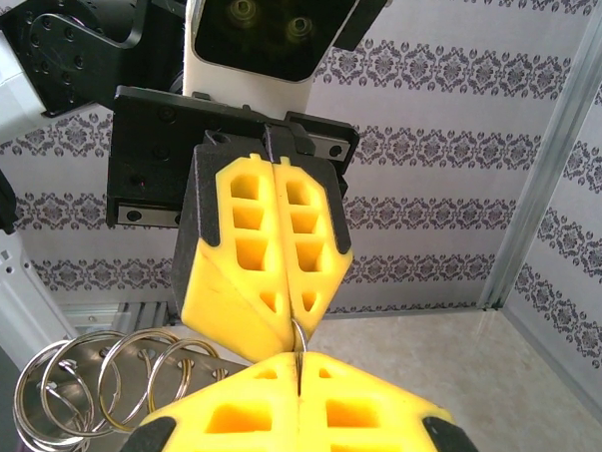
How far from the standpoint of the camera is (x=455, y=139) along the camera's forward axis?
27.99 inches

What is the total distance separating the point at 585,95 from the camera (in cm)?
68.0

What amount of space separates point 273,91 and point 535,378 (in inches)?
29.84

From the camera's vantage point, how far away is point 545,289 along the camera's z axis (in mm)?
785

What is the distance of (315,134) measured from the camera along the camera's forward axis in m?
0.173

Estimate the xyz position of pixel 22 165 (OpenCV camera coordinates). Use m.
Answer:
(-0.438, -0.096, 0.609)

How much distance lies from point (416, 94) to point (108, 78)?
56.0 centimetres

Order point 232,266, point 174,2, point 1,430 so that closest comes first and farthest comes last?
point 232,266
point 174,2
point 1,430

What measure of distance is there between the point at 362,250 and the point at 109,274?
1.613ft

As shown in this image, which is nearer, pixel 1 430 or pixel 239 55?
pixel 239 55

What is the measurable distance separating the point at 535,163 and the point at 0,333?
87.0cm

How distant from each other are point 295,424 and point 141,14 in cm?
20.9

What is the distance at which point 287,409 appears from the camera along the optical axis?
6.7cm

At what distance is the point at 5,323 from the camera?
0.367 m

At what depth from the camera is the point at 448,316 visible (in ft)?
2.698

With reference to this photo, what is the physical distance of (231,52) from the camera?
0.451ft

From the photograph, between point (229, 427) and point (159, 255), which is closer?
point (229, 427)

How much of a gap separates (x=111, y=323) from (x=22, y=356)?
0.342 meters

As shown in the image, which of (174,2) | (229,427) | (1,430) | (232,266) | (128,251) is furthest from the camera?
(128,251)

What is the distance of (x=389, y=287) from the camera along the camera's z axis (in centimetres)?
86.3

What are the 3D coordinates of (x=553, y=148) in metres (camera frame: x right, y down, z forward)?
(0.474, -0.146, 0.733)

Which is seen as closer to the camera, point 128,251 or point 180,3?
point 180,3

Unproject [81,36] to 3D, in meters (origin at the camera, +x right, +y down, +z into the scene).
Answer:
(-0.113, -0.098, 0.200)
